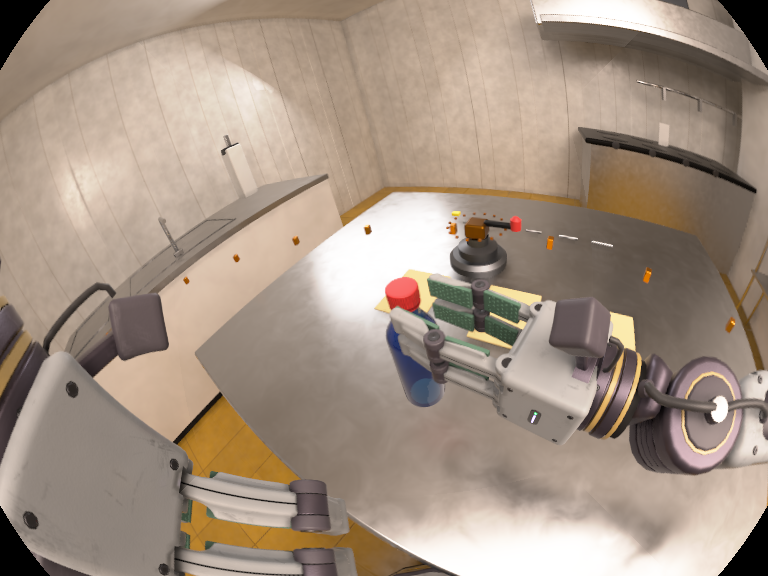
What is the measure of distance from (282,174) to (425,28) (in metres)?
2.660

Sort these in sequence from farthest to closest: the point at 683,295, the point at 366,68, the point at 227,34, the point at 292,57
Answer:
the point at 366,68, the point at 292,57, the point at 227,34, the point at 683,295

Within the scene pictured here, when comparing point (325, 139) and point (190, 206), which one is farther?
point (325, 139)

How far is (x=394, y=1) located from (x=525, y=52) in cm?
185.4

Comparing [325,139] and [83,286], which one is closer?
[83,286]

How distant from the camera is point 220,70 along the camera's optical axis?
5.625 feet

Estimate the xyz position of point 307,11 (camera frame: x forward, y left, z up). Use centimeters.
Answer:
(194.1, 96.5, 348.8)

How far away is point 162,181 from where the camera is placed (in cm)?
169.3

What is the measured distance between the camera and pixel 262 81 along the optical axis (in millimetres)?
2140

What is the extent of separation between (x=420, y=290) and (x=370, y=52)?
4034 millimetres

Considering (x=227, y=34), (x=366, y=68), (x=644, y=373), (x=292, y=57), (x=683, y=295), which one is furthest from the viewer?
(x=366, y=68)

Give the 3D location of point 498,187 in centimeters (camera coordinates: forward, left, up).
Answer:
(321.7, -155.9, 136.8)

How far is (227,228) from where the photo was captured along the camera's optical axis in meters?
1.450

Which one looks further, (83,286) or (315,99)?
(315,99)

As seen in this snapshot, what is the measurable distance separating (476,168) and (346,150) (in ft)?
6.059

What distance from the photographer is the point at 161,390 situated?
1145mm

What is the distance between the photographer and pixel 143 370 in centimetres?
104.6

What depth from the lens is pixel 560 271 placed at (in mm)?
546

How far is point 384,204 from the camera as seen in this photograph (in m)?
1.131

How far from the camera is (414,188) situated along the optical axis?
3916mm

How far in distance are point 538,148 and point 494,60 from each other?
1.210 meters

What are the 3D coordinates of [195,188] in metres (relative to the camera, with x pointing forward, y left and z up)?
(1.989, 1.816, 0.958)

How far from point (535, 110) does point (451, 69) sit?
115.3 centimetres
